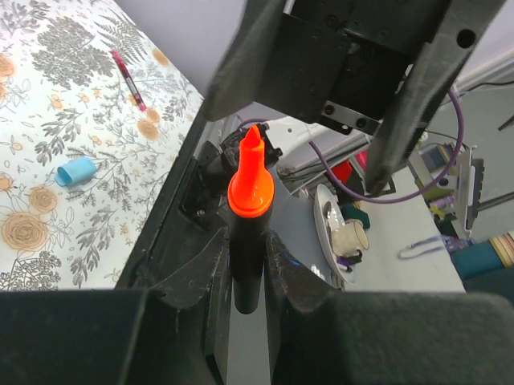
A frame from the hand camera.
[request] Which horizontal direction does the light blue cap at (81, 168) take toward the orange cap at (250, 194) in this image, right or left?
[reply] Right.
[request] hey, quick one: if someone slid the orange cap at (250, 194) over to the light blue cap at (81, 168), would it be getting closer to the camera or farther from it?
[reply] Farther.
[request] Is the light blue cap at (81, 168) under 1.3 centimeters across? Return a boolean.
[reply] False
